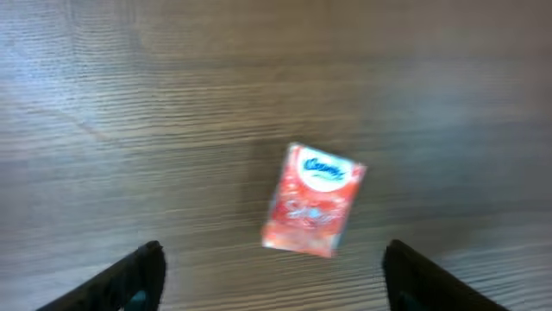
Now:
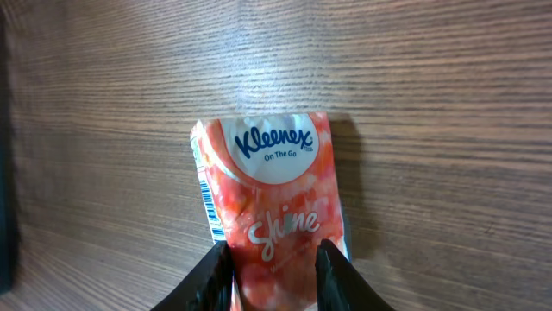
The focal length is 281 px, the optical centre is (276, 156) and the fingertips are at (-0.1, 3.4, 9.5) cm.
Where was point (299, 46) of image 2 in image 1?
[133, 76]
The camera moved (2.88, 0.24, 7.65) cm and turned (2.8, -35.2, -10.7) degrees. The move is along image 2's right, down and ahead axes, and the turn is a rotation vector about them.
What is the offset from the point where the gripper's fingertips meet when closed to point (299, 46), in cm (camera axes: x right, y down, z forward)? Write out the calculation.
Same point in image 1: (133, 76)
Lens distortion: small
Corrected for the turn = (133, 76) rotated by (-2.8, 35.2, 10.7) degrees = (330, 90)
Shift in y = 90 - 46 = 44 px
Pixels from centre = 90 - 156 = -66 px
Depth = (focal length * move down - pixels from centre * move ahead) / shift = (281 * 0.24 - (-66) * 7.65) / 44 = (67.44 - (-504.9)) / 44 = 572.34 / 44 = 13.0 cm
Right of the camera = (x - centre x) * depth / focal length = (299 - 276) * 13.0 / 281 = 1.1 cm
Down from the camera = (y - centre y) * depth / focal length = (46 - 156) * 13.0 / 281 = -5.1 cm
Offset = (right, down, depth) - fingertips = (1.1, -5.1, 13.0) - (-0.1, 3.4, 9.5) = (1.2, -8.5, 3.5) cm
Between the fingers? no
